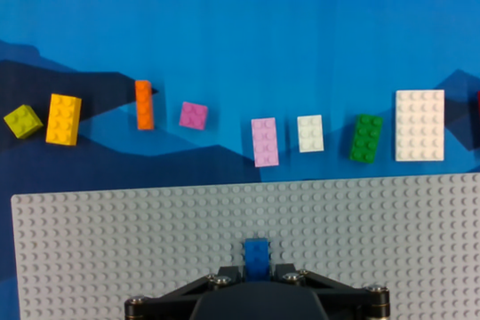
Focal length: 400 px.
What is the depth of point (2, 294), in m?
0.28
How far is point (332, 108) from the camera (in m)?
0.28
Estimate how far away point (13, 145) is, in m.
0.28
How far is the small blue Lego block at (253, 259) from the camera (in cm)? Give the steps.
Actual size ≈ 1.7 cm
Edge pixels: (244, 260), (269, 258)
Size in the image = √((269 - 244)² + (260 - 258)²) = 25 px
Distance = focal length · actual size / size in the image = 400 · 1.7 / 25 = 27.2 cm
